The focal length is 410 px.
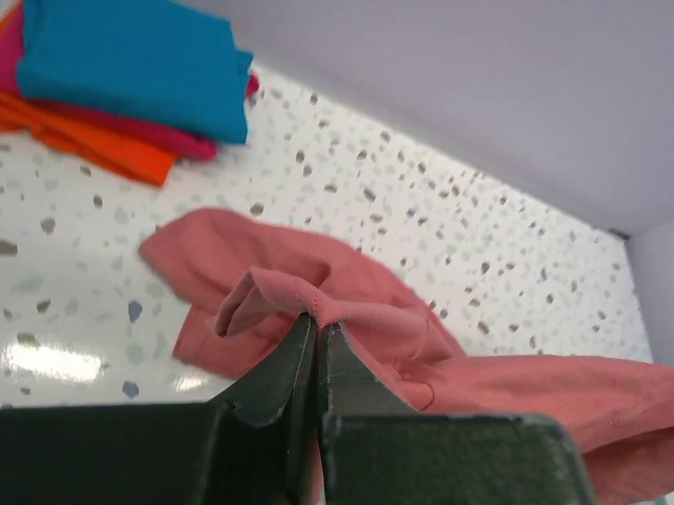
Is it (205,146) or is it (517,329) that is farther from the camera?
(517,329)

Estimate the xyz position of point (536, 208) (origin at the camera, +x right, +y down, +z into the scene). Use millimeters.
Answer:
(365, -89, 773)

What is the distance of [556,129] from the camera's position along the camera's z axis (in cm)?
67.7

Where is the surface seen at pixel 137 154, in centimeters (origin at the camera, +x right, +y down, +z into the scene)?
(-22.1, -10.9, 43.6)

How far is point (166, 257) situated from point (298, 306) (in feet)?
1.034

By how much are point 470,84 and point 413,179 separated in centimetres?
16.6

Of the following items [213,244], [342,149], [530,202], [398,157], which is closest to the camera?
[213,244]

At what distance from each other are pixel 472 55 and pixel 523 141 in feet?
0.658

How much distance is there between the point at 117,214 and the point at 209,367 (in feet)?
0.612

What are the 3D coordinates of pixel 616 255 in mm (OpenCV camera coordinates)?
(562, -2, 836)

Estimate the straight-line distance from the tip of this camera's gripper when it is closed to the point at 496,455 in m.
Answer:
0.119

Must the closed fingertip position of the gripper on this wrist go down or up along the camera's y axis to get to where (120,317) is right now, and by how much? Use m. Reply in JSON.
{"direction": "down", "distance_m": 0.034}

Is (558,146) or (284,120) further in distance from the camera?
(558,146)

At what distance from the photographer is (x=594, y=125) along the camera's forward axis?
66.0 centimetres

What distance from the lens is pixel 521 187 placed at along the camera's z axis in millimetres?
777

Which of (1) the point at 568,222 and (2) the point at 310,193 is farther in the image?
(1) the point at 568,222

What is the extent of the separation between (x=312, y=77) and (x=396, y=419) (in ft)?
2.191

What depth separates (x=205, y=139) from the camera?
1.503ft

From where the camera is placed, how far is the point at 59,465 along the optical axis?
3.0 centimetres

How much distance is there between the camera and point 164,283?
418 millimetres

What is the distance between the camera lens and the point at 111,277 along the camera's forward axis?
39.8 centimetres

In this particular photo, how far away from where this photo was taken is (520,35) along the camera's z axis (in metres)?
0.549

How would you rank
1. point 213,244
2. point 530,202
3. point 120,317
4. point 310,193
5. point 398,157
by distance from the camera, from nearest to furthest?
point 120,317
point 213,244
point 310,193
point 398,157
point 530,202

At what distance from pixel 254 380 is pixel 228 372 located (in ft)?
1.131

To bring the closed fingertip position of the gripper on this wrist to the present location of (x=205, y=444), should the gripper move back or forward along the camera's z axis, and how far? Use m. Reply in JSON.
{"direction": "back", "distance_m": 0.115}

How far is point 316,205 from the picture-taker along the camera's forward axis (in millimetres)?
545

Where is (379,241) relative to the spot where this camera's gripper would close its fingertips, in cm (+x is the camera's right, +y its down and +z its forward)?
(5.8, -4.4, 41.9)
